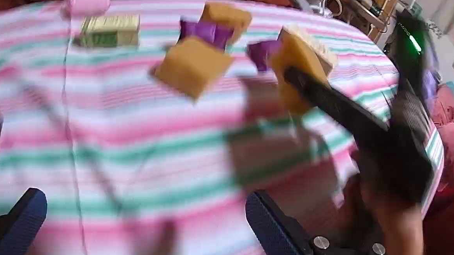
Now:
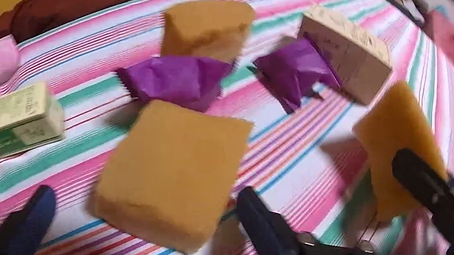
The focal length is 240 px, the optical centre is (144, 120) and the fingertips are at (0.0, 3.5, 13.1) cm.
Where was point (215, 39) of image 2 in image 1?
[227, 22]
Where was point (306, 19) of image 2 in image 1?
[283, 29]
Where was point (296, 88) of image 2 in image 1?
[265, 59]
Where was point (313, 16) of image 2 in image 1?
[288, 29]
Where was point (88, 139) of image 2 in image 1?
[152, 51]
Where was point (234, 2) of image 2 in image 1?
[243, 9]
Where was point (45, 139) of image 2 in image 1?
[129, 44]
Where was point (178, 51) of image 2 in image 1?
[208, 21]
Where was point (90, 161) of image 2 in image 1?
[152, 60]
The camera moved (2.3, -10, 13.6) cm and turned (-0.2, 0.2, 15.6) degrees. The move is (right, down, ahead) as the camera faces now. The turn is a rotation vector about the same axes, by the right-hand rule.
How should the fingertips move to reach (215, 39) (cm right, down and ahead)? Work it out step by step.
Same point in image 1: (227, 22)
Lens distortion: too large to triangulate
Depth by eye ≈ 14.2 cm
Right of the camera ≈ 4.5 cm
Down from the camera ≈ -5.2 cm
Offset = (right, down, depth) - fingertips = (4.5, -5.2, 14.2) - (0.0, 3.5, 13.1) = (4.5, -8.7, 1.1) cm
Would closing now pinch that exact spot? no
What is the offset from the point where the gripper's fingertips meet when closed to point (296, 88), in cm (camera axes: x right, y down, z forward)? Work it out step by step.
Same point in image 1: (265, 59)
Lens distortion: too large to triangulate
Depth by eye ≈ 15.1 cm
Right of the camera ≈ 11.3 cm
Down from the camera ≈ -2.4 cm
Offset = (right, down, depth) - fingertips = (11.3, -2.4, 15.1) - (0.0, 3.5, 13.1) = (11.3, -5.9, 2.0) cm
Would closing now pinch that exact spot? no
